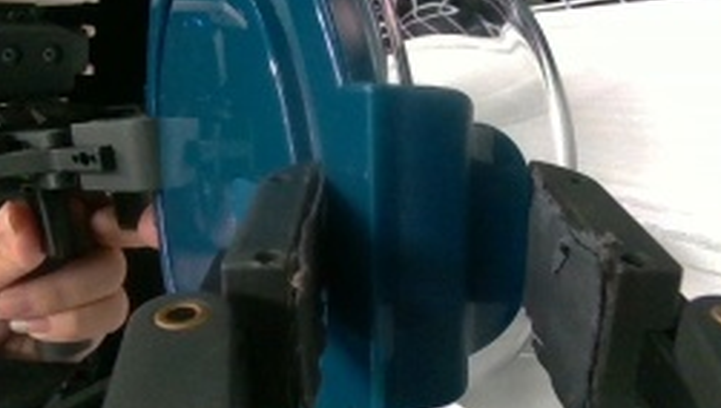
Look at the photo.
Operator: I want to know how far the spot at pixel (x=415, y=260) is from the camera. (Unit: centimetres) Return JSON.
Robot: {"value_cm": 9.4}
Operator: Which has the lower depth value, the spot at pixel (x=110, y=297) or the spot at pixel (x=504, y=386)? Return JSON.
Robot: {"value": "spot at pixel (x=110, y=297)"}
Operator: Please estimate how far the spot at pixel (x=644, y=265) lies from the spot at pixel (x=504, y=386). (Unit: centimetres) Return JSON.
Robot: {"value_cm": 34.1}
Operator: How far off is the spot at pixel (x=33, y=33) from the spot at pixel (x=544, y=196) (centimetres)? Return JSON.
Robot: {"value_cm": 24.5}
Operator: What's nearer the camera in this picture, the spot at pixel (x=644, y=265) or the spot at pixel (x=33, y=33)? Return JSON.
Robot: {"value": "spot at pixel (x=644, y=265)"}
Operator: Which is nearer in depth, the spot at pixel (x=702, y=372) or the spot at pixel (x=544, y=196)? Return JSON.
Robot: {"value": "spot at pixel (x=702, y=372)"}
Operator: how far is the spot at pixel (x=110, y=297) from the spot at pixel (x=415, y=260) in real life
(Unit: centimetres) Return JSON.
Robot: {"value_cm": 22.1}
